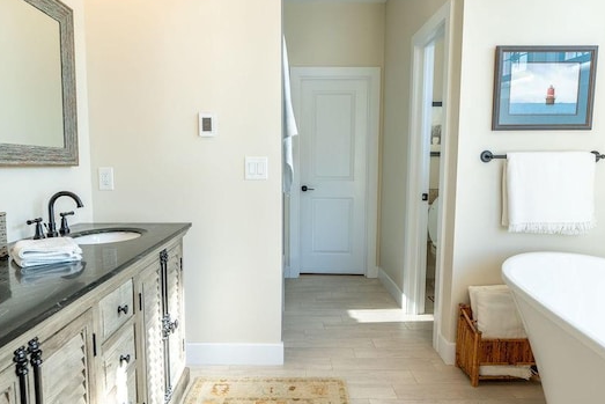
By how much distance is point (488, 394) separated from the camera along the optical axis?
2010mm

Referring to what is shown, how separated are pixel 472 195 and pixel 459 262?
396 mm

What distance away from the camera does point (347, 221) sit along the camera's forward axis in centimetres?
425

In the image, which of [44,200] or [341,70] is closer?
[44,200]

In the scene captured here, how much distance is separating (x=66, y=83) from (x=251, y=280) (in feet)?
4.54

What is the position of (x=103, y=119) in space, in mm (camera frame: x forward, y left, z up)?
(2198, 1107, 455)

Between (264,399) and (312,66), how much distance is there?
324cm

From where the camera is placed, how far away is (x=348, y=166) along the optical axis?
4.21m

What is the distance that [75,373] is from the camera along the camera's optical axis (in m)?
1.01

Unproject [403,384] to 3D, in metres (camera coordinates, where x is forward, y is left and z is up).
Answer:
(2.09, -0.55, -0.99)

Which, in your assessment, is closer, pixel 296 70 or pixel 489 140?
pixel 489 140

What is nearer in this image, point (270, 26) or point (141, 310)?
point (141, 310)

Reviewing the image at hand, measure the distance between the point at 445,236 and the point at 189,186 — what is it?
1555 mm

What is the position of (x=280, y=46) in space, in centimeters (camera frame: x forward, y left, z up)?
(218, 12, 85)

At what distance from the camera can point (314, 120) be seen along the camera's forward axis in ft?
13.7

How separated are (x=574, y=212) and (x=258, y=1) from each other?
2.07m

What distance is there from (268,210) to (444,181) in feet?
3.58

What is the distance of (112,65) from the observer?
7.12 feet

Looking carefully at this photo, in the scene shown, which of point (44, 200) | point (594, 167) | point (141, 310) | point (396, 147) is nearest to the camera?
point (141, 310)

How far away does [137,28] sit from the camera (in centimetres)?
216

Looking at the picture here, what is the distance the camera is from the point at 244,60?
2.18 metres

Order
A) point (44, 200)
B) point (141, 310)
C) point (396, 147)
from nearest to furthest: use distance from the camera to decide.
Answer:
point (141, 310), point (44, 200), point (396, 147)

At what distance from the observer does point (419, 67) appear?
2.99 metres
